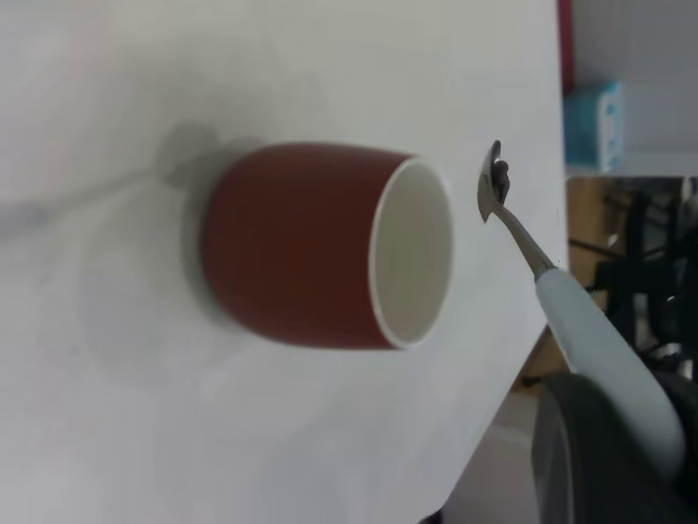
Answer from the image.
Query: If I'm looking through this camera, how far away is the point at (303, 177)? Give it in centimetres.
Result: That's 26.7 cm.
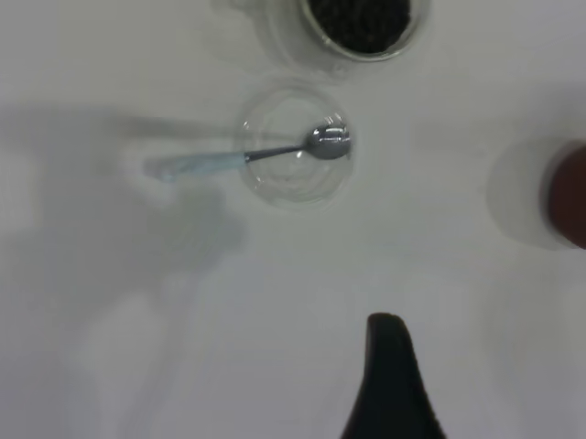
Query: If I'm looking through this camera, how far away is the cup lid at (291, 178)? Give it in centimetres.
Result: That's 41.2 cm.
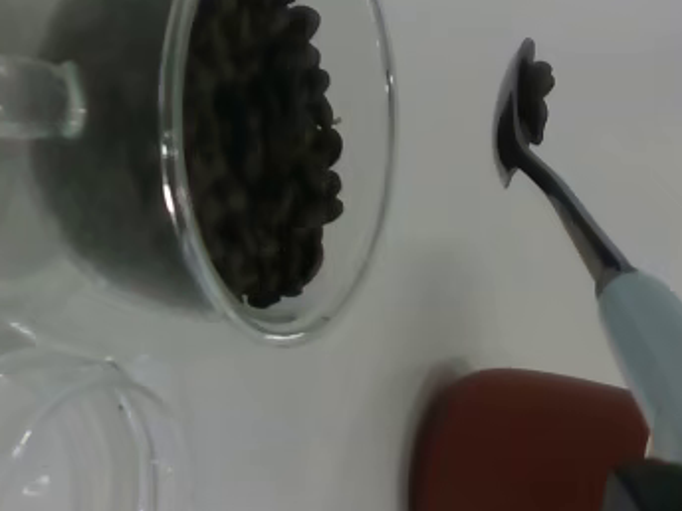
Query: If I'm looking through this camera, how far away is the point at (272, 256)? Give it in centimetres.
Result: That's 24.7 cm.
